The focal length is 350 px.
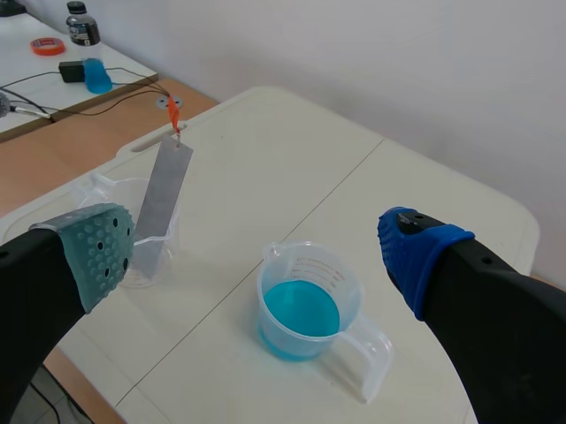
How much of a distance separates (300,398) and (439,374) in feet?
0.46

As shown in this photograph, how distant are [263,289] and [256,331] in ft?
0.19

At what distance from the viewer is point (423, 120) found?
69.5 centimetres

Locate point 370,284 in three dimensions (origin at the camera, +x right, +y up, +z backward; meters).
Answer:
(0.094, -0.087, -0.400)

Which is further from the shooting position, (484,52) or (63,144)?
(63,144)

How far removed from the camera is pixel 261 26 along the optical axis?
2.572 ft

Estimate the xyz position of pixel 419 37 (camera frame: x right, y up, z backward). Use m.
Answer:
(0.234, 0.308, -0.612)

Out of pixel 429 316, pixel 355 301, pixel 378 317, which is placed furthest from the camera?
pixel 378 317

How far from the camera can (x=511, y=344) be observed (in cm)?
6.8

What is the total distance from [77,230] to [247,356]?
0.889ft

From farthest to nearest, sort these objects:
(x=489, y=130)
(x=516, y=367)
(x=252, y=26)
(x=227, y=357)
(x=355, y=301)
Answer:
(x=252, y=26), (x=489, y=130), (x=227, y=357), (x=355, y=301), (x=516, y=367)

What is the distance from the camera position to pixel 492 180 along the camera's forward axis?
683mm

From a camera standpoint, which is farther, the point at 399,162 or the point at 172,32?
the point at 172,32

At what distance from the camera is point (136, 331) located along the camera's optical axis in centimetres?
33.1

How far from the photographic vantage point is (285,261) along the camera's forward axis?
0.33 m

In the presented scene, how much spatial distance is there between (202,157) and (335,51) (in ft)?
1.30

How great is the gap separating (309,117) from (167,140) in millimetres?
337

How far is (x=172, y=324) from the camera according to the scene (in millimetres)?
340

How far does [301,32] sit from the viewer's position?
2.420 ft

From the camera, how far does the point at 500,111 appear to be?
1.977ft

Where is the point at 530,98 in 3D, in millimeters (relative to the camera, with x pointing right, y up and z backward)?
(401, 185, -566)

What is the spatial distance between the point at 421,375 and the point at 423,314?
0.28 meters

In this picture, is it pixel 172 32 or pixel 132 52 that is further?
pixel 132 52
